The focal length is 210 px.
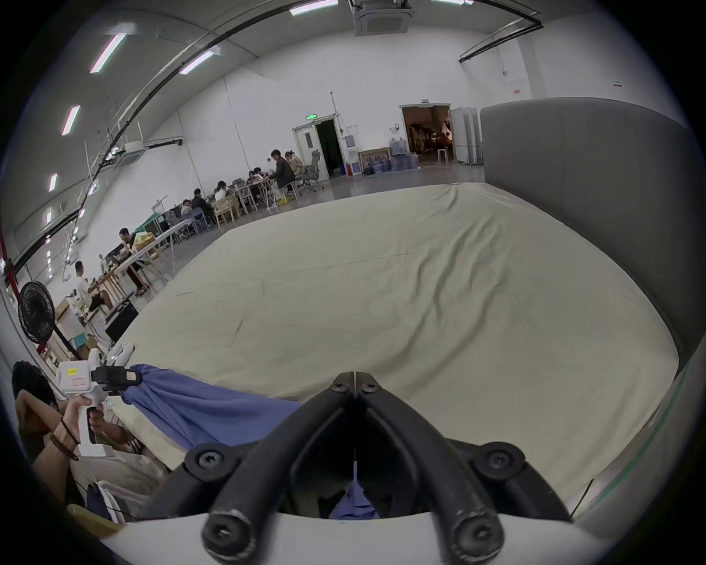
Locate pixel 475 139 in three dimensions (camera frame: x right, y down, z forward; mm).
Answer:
(3544, -4146, 4424)

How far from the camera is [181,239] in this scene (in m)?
5.396

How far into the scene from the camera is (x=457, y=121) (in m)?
4.553

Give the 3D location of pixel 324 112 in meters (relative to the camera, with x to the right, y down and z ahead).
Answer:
(-0.881, -5.349, 5.098)

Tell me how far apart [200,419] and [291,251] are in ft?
2.032

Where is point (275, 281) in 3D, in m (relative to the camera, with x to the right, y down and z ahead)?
(-0.232, -0.003, 0.600)

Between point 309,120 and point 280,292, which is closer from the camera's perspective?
point 280,292

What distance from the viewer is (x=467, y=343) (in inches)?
11.71

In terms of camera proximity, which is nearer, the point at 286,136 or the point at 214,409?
the point at 214,409

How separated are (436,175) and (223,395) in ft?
17.448

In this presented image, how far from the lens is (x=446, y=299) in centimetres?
39.1

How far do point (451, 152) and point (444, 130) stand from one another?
0.847m

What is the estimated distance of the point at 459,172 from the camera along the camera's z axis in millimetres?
4289

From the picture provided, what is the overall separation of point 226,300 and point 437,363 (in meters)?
0.605

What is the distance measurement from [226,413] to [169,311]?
653 millimetres

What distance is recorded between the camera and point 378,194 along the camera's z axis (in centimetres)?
121.0

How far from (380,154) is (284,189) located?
3143 mm

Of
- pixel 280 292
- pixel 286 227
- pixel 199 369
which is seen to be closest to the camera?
pixel 199 369

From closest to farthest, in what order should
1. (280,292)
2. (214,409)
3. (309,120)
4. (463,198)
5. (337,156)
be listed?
(214,409), (280,292), (463,198), (309,120), (337,156)

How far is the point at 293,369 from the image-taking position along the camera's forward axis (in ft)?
1.099

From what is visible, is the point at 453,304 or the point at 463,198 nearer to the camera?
the point at 453,304

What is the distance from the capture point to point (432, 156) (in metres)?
6.264

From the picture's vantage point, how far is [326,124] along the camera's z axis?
546.4 cm
